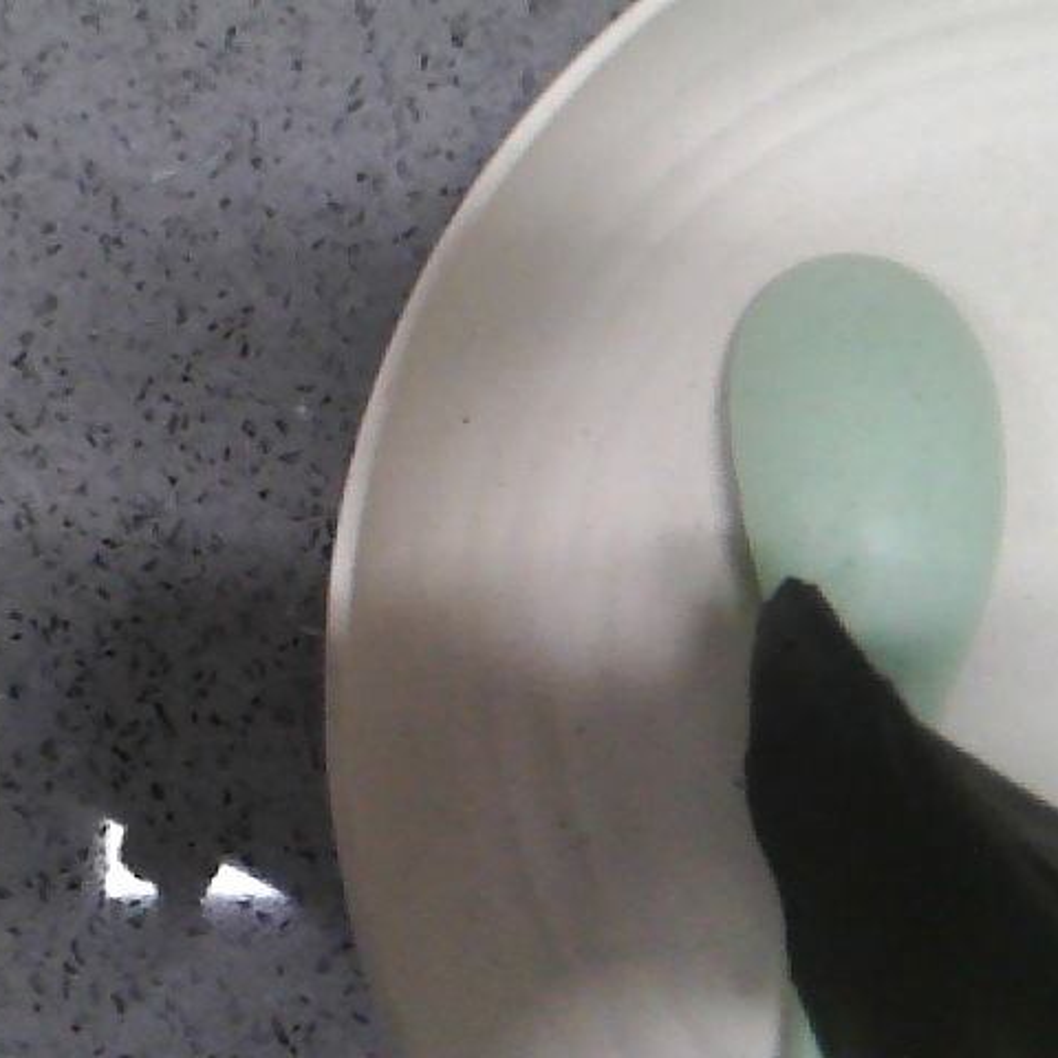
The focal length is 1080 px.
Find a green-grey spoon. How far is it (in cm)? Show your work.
Pixel: (867, 474)
Opposite edges: (735, 489), (1003, 489)
Apparent size = 1003 - 735 = 268 px
Actual size ~ 3.7 cm
Depth = focal length * actual size / apparent size = 1080 * 3.7 / 268 = 14.9 cm
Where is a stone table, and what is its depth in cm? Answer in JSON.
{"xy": [18, 331], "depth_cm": 17.1}
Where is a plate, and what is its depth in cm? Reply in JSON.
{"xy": [569, 664], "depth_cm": 15.2}
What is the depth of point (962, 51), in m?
0.157
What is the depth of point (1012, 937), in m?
0.068
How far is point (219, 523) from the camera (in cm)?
16.5
